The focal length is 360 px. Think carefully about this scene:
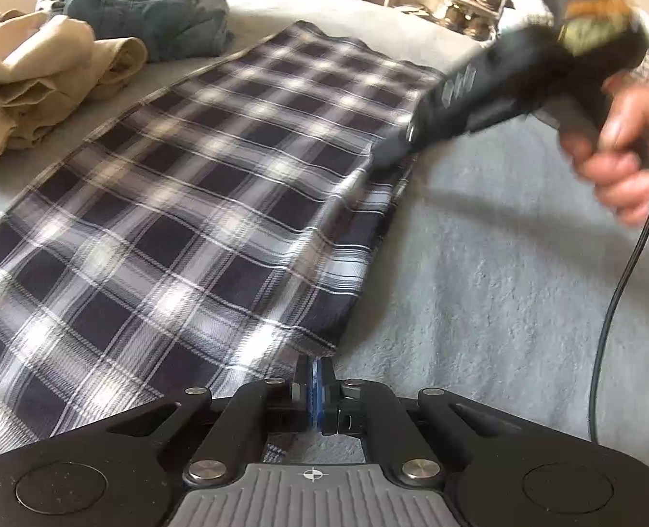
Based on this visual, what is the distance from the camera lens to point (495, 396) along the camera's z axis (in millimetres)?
174

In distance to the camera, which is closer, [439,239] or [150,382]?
[150,382]

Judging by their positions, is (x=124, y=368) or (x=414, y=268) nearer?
(x=124, y=368)

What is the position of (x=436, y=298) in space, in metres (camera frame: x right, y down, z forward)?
(0.066, 0.020, 0.203)

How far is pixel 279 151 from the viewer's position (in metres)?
0.25

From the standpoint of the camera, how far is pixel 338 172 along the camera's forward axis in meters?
0.25

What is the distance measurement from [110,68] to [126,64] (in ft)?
0.06

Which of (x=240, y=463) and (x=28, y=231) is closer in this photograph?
(x=240, y=463)

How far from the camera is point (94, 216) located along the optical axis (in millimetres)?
194

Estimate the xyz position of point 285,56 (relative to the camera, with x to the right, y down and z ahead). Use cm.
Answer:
(-4.2, -23.0, 35.0)

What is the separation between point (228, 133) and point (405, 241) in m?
0.15

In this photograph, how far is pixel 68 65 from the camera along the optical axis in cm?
19.2

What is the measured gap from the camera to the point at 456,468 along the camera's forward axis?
64 mm

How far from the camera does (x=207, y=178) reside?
22.6cm

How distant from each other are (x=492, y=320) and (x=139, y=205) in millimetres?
231

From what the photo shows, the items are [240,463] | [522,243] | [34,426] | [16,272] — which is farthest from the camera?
[522,243]

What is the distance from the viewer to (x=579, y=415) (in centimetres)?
17.2

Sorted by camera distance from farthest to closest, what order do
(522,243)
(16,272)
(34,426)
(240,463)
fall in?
(522,243) > (16,272) > (34,426) > (240,463)

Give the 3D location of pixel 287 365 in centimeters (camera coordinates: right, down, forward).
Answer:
(-1.8, 4.8, 16.5)

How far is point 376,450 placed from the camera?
0.07 meters

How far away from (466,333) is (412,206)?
0.313 feet

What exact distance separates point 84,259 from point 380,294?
6.83 inches

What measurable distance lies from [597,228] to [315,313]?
0.30 m
